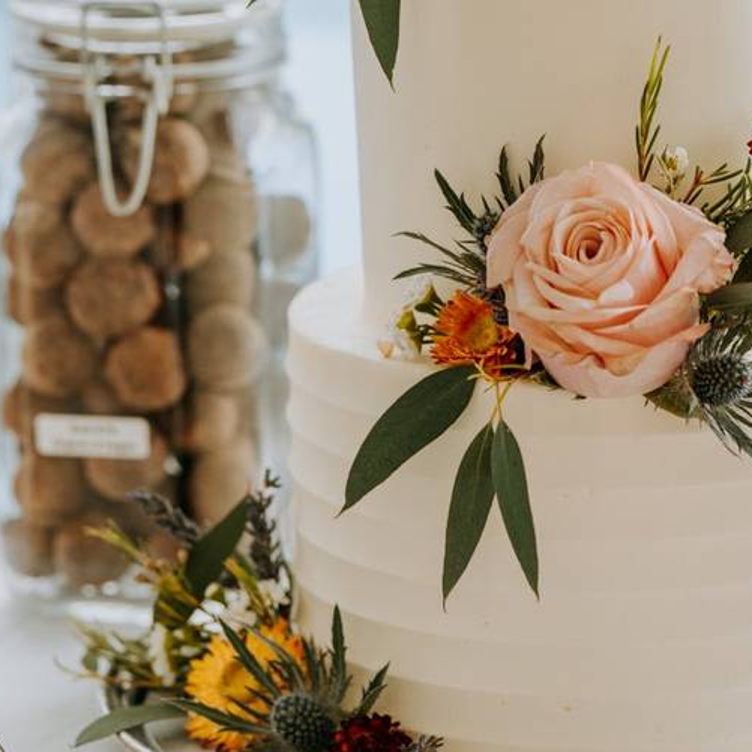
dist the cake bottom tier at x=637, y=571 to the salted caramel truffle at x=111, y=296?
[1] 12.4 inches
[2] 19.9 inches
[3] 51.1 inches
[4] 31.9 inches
1

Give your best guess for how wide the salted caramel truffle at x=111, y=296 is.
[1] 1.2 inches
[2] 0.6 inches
1

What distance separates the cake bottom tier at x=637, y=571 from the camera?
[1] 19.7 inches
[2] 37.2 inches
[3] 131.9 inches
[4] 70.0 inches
2

